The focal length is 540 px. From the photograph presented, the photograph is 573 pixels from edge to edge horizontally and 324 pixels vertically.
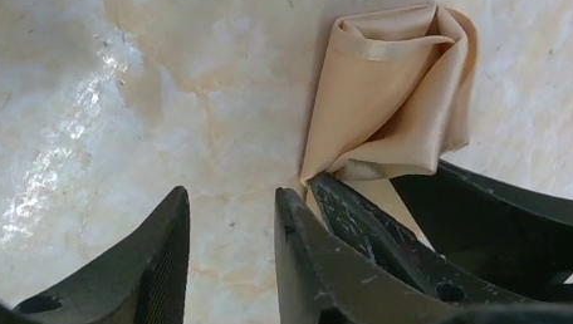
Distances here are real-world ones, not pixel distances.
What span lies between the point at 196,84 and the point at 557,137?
324mm

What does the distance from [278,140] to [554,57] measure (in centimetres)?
22.7

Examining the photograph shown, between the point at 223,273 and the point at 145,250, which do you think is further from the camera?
the point at 223,273

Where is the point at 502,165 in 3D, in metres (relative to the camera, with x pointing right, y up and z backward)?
(0.146, -0.001, -0.386)

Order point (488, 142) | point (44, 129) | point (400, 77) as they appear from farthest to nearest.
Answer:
point (488, 142) > point (400, 77) > point (44, 129)

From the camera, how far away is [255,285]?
0.892ft

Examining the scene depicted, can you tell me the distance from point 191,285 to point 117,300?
17.3 centimetres

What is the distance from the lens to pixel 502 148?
1.229ft

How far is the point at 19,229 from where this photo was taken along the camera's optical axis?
178 mm

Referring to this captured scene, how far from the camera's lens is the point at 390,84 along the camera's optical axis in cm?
23.1

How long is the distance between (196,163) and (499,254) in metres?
0.129

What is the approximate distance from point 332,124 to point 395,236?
0.179ft

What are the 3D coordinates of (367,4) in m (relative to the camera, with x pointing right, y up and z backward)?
(0.035, 0.069, -0.237)

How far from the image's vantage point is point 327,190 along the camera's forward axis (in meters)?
0.239

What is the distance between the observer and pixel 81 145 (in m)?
0.179

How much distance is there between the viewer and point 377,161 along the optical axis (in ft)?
0.777

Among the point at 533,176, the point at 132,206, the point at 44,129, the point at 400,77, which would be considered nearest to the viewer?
the point at 44,129

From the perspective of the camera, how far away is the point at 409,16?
0.242 metres

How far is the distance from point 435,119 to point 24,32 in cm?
16.5

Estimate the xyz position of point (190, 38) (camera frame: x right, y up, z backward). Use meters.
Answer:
(-0.034, 0.044, -0.188)

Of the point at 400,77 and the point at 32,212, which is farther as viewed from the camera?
the point at 400,77

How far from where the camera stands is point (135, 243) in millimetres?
103

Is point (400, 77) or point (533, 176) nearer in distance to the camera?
point (400, 77)
